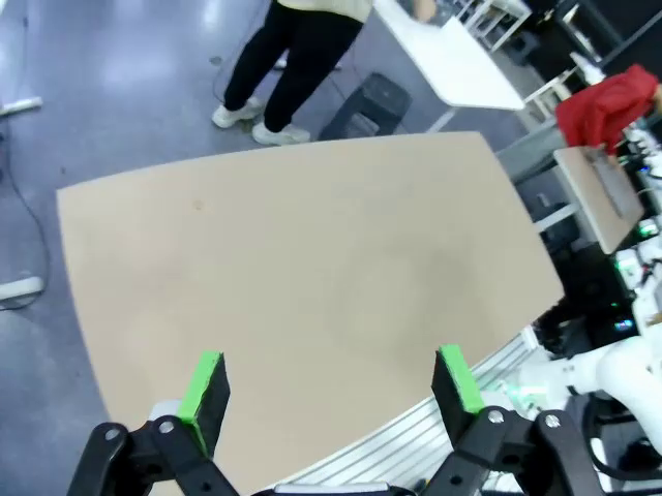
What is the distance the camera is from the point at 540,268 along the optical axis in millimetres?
1004

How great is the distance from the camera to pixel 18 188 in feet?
4.16

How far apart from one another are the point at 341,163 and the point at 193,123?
4.164ft

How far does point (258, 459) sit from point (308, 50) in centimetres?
129.9

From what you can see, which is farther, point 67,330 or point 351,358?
point 67,330

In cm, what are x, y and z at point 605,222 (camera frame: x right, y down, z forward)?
(146.9, -17.4, 161.1)

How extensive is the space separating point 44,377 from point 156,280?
103.9 cm

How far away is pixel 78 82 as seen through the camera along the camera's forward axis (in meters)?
1.56

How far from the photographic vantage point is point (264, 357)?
60.5cm

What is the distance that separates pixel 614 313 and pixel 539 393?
2017 millimetres

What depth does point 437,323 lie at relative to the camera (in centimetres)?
77.1

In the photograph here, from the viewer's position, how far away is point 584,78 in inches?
127.18

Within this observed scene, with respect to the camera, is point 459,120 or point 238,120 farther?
point 459,120

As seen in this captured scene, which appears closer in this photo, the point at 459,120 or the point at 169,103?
the point at 169,103

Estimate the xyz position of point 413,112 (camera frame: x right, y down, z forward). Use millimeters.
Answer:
(614, -1049, 2568)

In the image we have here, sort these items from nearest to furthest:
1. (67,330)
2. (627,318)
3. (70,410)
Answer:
(70,410)
(67,330)
(627,318)

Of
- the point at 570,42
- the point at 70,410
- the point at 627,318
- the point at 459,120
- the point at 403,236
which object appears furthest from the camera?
the point at 570,42

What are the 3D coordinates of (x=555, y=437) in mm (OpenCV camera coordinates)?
(62, 50, 81)

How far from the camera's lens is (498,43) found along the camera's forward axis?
379.1 centimetres

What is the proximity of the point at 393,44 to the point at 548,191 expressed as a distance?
75.51 inches

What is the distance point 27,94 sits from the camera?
1.40 m

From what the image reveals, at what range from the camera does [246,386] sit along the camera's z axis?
0.57 m

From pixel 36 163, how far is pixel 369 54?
96.21 inches
